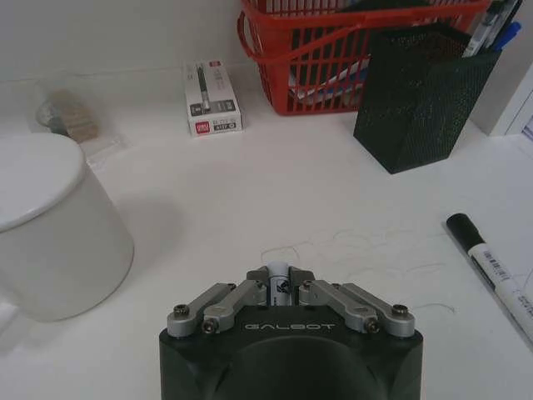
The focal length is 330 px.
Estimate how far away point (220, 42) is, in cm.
46.6
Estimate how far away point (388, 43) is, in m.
0.270
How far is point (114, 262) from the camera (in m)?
0.227
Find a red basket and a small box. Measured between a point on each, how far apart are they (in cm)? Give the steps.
Red basket: pixel (310, 49), depth ≈ 30.5 cm
Small box: pixel (213, 112), depth ≈ 35.8 cm
Difference in the image plane ≈ 10.8 cm
Depth difference = 35.8 - 30.5 = 5.3 cm
Total distance = √(difference in the image plane² + depth difference²) = √(10.8² + 5.3²) = 12.0 cm
